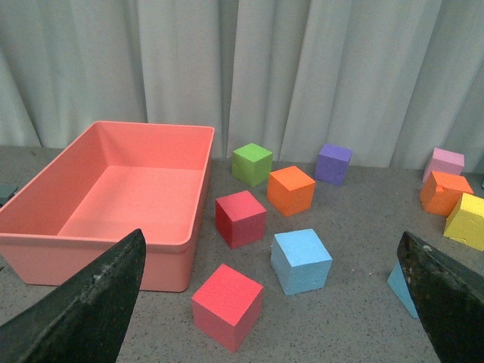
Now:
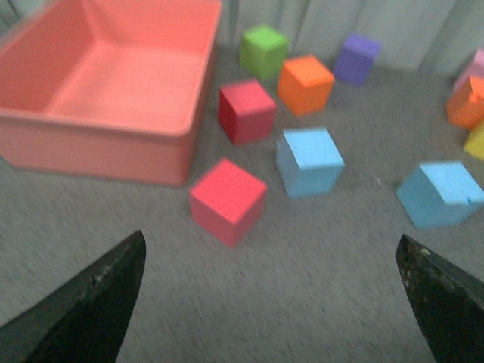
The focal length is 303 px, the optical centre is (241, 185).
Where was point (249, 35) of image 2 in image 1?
[239, 151]
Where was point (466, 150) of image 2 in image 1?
[446, 235]
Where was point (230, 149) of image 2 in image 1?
[227, 252]
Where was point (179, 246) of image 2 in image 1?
[182, 354]
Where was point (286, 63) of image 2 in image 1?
[273, 172]
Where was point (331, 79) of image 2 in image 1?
[313, 183]
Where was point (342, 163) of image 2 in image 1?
[330, 259]
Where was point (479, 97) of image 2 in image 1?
[444, 188]
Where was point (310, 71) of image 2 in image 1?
[294, 178]
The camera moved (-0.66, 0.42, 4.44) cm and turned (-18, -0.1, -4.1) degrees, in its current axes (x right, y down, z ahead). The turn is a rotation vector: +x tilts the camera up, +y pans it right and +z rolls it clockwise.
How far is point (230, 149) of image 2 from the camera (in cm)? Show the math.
Same point in image 1: (227, 252)
Lens distortion: small
Without the rotation = (227, 252) rotated by (18, 0.1, 4.1) degrees = (227, 155)
Disparity in y = 155 − 149 = 6 px, too small to triangulate
Depth ≈ 43.1 cm
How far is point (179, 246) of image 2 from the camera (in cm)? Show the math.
Same point in image 1: (182, 354)
Lens distortion: small
Without the rotation = (182, 354) rotated by (18, 0.1, 4.1) degrees = (181, 241)
Disparity in y = 241 − 246 = -5 px, too small to triangulate
Depth ≈ 33.3 cm
